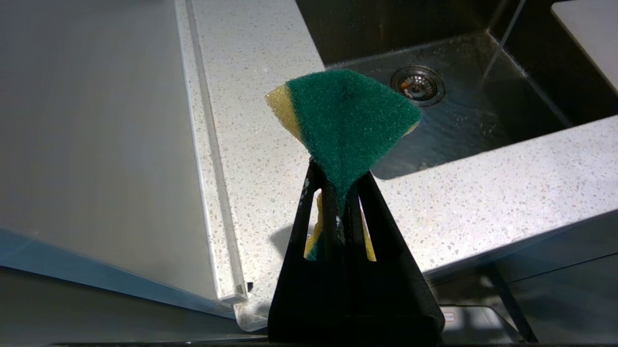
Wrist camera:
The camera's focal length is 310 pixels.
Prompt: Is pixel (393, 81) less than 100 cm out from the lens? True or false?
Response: True

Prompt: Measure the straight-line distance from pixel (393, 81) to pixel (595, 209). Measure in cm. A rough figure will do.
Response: About 47 cm

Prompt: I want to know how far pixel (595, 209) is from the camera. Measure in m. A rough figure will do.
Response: About 0.31 m

